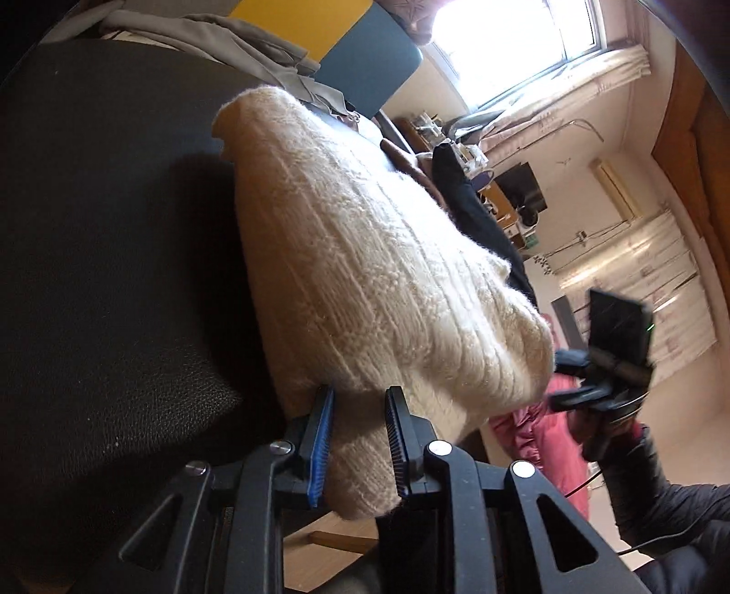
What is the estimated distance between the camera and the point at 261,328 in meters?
0.12

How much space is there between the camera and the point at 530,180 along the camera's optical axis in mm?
2130

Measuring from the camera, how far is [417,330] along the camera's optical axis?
4.71 inches

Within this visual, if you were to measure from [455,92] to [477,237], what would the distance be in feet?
4.59

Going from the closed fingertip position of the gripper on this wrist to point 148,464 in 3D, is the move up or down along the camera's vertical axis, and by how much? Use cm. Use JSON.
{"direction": "down", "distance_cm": 2.0}

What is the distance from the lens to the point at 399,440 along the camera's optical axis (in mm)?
82

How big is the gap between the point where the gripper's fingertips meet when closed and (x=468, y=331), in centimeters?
6.4

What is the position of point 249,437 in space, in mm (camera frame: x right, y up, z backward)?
(-49, -53, -111)

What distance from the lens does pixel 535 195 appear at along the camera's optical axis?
2.27 meters

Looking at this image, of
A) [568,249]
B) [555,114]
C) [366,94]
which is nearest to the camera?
[366,94]

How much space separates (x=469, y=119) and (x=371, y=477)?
1.96 m

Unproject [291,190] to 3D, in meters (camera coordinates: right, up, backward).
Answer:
(-0.030, 0.058, -0.114)

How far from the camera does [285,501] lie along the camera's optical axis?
6.3 cm

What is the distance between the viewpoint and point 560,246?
2535 mm

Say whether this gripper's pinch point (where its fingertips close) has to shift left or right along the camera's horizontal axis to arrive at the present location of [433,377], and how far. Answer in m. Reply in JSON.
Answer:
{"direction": "right", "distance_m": 0.036}

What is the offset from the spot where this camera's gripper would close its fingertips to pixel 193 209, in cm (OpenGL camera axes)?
(-9.8, 10.0, -0.7)

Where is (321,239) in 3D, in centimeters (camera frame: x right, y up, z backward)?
(-1.5, 3.3, -11.2)

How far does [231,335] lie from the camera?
5.03 inches

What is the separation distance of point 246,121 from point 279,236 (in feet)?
0.27

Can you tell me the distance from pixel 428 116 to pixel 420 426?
1.67 meters

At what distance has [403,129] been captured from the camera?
50.34 inches

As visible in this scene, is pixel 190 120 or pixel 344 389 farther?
pixel 190 120

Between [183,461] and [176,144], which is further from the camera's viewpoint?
[176,144]

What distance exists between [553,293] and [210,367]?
10.677 feet

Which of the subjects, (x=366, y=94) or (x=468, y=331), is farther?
(x=366, y=94)

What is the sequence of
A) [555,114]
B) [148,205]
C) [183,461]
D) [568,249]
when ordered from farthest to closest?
[568,249] → [555,114] → [148,205] → [183,461]

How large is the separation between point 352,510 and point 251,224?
0.461 ft
